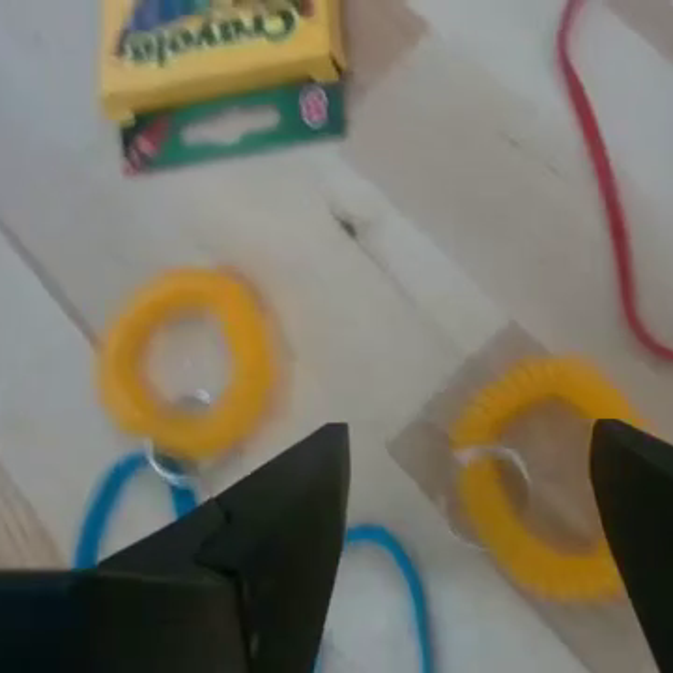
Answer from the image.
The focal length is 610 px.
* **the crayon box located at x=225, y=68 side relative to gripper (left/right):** left
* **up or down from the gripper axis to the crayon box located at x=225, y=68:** up
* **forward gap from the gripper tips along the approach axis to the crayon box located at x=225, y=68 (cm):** 8.5
